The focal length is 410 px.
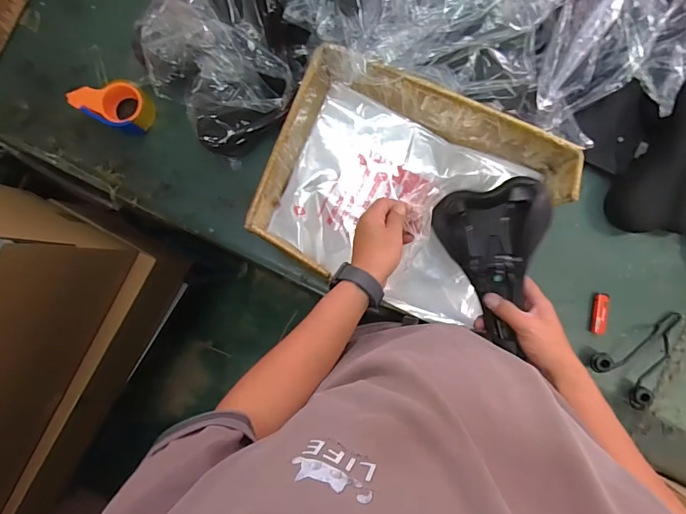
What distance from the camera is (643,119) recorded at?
0.752 meters

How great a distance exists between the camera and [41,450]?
926mm

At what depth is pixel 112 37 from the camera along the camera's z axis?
0.857 metres

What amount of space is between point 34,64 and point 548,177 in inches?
38.57

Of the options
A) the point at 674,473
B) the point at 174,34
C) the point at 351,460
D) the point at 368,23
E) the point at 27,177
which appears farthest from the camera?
the point at 27,177

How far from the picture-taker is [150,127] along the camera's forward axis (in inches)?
32.46

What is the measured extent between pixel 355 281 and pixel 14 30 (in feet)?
2.986

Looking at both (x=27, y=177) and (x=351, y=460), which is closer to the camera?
(x=351, y=460)

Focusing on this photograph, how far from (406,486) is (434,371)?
0.454ft

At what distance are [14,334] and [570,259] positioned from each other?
98.5 centimetres

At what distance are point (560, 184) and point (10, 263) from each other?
81.2cm

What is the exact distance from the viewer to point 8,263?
597 millimetres

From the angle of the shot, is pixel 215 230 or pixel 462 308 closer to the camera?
pixel 462 308

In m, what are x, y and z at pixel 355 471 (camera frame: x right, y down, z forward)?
(0.007, 0.119, 0.229)

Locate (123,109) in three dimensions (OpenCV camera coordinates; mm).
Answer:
(-431, -290, 810)

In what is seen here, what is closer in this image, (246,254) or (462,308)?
(462,308)

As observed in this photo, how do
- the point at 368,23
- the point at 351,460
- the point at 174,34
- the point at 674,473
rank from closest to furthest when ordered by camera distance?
the point at 351,460 → the point at 368,23 → the point at 174,34 → the point at 674,473

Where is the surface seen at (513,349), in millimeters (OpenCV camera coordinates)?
(231, 125, 559)

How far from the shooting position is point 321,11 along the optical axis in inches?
22.65

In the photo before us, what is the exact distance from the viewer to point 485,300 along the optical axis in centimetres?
55.9

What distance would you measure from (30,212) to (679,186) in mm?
1157

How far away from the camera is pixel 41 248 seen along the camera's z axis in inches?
25.49

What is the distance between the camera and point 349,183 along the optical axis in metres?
0.732
